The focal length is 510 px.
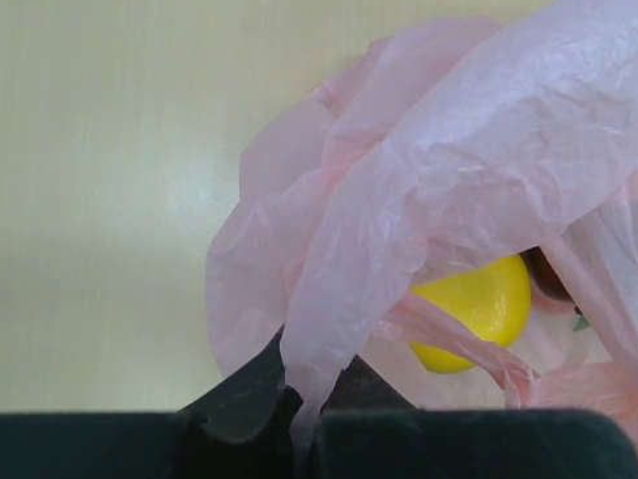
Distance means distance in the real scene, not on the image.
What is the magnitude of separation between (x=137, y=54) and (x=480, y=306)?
0.695 ft

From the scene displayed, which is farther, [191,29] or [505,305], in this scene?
[191,29]

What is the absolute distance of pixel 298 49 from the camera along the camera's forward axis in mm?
273

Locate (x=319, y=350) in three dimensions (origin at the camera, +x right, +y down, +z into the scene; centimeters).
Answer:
(0.0, 2.2, 9.9)

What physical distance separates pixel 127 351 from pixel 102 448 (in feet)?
0.828

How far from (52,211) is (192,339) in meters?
0.097

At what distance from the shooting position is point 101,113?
268mm

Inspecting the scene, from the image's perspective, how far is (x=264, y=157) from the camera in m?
0.255

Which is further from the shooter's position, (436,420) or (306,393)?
(306,393)

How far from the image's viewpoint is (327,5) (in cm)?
27.4

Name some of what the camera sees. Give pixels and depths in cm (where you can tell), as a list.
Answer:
- lemon (470, 310): 22.1 cm
- film (437, 166)

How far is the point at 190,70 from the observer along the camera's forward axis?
0.271 meters

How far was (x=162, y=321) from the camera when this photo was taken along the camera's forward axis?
0.872 ft

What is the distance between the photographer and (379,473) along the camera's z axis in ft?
0.098

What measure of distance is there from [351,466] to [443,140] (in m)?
0.089

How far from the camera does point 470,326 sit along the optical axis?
22.0 centimetres

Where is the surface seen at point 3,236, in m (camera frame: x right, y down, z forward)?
(-0.161, -0.001, 0.264)
